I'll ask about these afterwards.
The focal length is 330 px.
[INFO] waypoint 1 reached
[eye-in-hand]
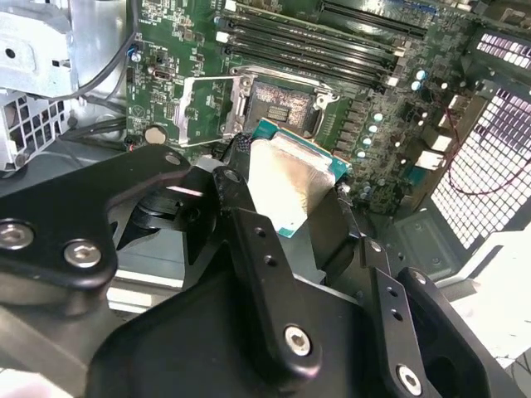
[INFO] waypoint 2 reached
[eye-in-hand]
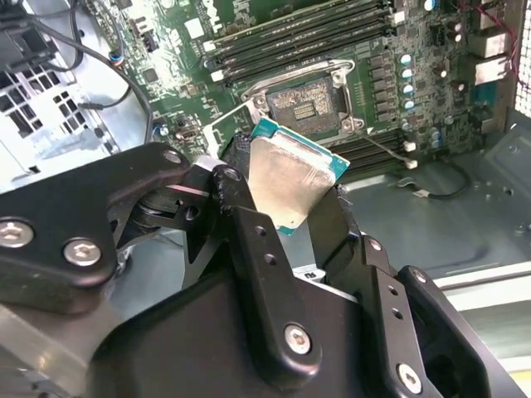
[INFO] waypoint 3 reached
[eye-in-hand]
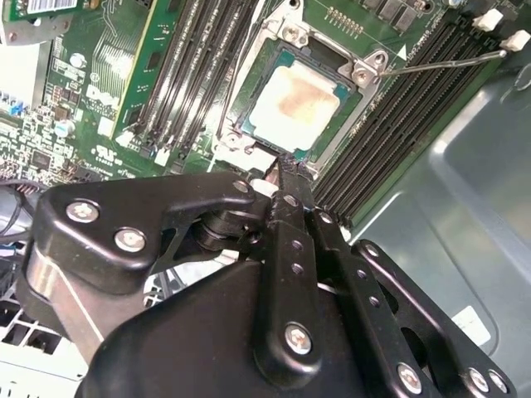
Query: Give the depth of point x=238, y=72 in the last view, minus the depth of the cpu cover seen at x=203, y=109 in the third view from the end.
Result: -5.0 inches
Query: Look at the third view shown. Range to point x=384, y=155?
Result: 8.4 inches
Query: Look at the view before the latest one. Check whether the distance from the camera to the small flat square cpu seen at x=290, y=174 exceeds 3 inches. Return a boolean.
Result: true
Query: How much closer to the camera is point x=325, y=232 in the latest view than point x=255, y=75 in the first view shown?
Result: 7.0 inches
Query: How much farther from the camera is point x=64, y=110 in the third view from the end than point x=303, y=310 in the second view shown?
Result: 10.0 inches
